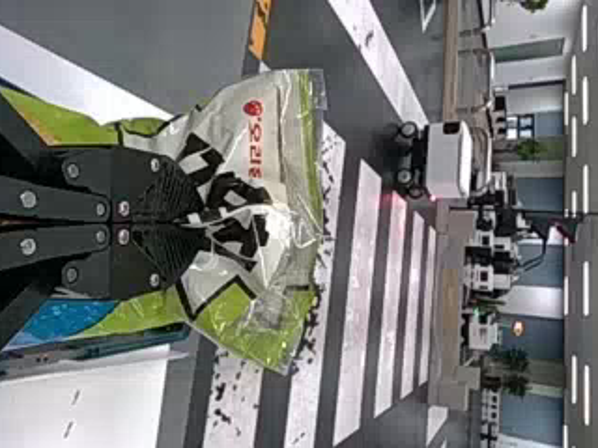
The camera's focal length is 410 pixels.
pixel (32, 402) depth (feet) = 1.5
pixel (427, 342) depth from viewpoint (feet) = 18.9
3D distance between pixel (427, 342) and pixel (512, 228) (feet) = 16.3
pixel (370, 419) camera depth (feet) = 12.2
